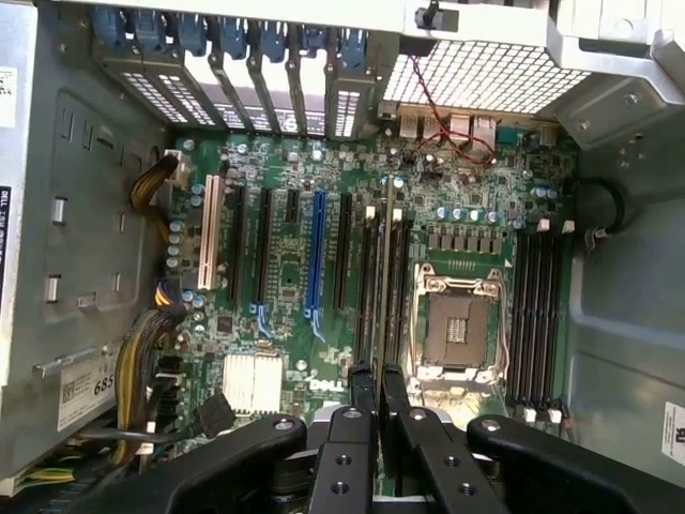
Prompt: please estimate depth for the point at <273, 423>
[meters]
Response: 0.103 meters.

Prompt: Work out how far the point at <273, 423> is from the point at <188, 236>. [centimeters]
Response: 24.9 centimeters.

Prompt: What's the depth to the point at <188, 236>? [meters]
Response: 0.323 meters.

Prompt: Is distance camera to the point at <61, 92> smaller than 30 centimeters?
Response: Yes.

